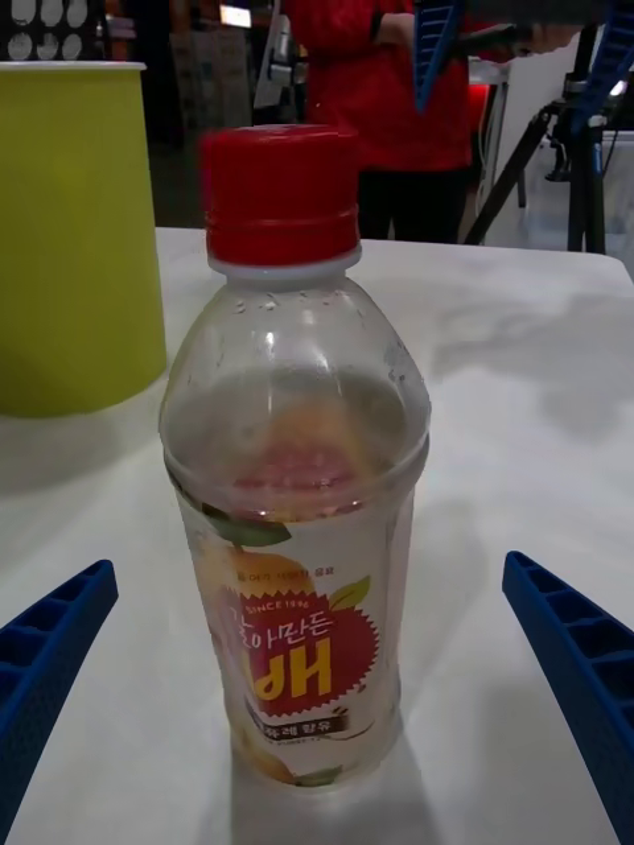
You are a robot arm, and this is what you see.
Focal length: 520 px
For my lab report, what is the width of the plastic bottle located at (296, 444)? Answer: 6.1 cm
